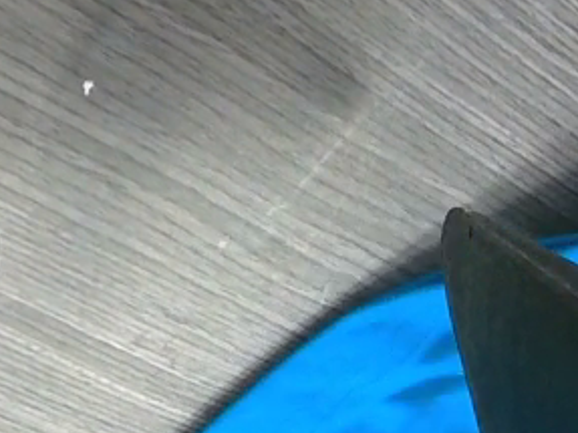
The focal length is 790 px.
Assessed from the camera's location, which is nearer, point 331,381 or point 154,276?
point 154,276

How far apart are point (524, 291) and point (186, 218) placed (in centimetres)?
9.0

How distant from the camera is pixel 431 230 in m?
0.20

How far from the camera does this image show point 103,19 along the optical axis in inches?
6.17

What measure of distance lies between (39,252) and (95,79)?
0.04 meters

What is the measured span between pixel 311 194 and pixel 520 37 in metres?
0.06

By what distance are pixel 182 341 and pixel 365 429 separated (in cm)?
6.0

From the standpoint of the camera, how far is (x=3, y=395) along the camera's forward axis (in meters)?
0.20

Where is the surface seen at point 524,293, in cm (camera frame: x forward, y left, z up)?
(11.4, -3.3, -1.0)

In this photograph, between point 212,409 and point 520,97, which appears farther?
point 212,409

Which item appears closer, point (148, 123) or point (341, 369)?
point (148, 123)

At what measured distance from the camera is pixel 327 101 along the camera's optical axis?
176mm

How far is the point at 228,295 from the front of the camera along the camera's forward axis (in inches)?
7.71

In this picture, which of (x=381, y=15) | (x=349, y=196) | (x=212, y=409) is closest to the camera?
(x=381, y=15)

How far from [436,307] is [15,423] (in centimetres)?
11.1

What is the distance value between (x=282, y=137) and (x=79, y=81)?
0.153ft

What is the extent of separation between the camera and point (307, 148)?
0.18 metres

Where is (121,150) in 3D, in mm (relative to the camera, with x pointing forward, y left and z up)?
(171, 37, 15)

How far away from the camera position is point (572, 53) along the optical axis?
0.18 meters

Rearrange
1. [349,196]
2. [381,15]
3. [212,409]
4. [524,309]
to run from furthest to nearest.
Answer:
[212,409]
[349,196]
[381,15]
[524,309]

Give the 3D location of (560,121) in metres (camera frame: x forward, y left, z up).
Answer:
(0.192, -0.065, 0.023)

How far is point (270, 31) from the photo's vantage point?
0.543 ft

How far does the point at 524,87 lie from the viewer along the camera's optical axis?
0.18m
